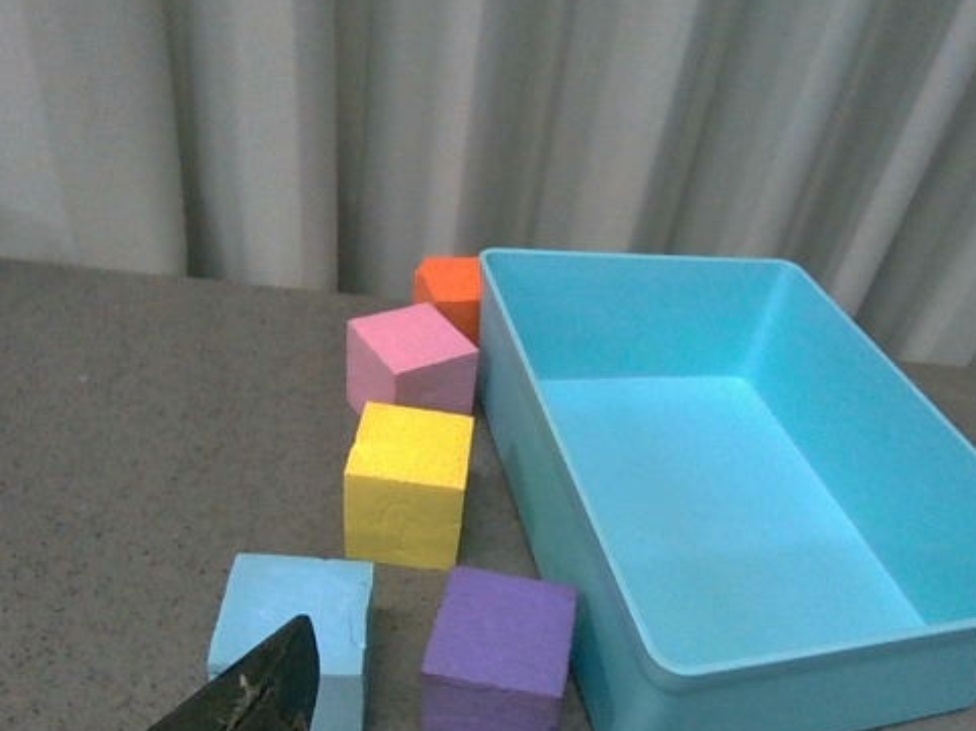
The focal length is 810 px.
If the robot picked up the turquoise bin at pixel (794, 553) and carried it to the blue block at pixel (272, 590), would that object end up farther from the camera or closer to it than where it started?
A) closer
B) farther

A

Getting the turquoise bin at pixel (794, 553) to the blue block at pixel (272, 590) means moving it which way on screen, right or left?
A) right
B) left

B

